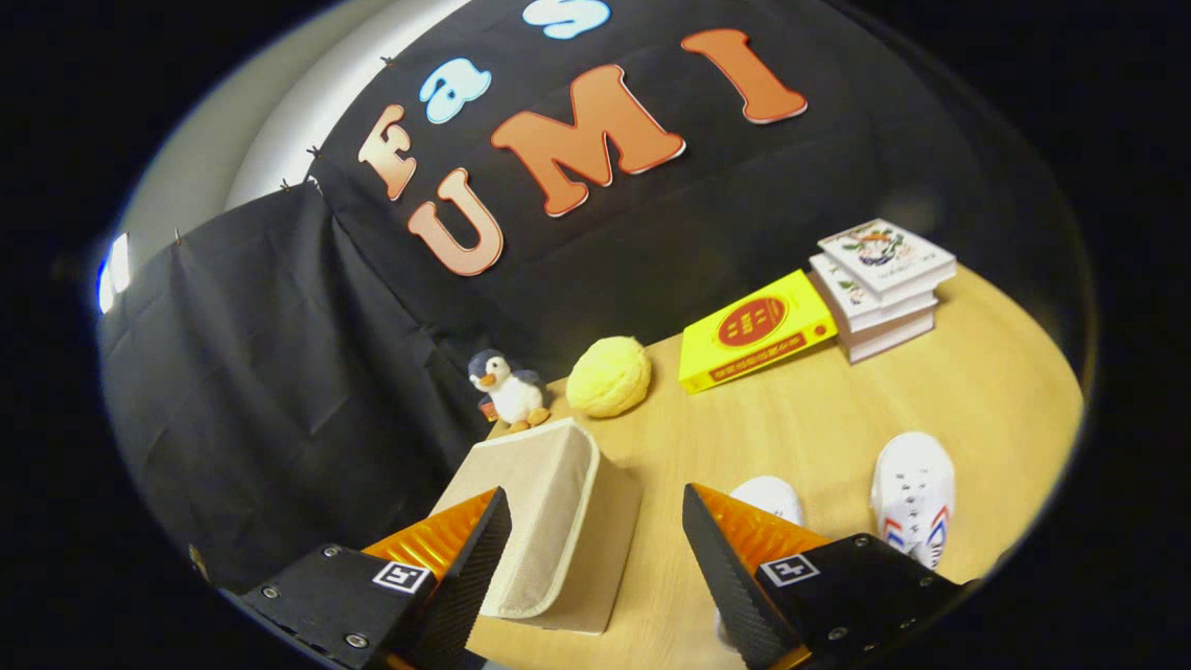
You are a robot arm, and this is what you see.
The yellow round plush near column 611, row 371 has a width of 13.7cm.
The yellow round plush near column 611, row 371 lies at roughly 56.1cm from the camera.
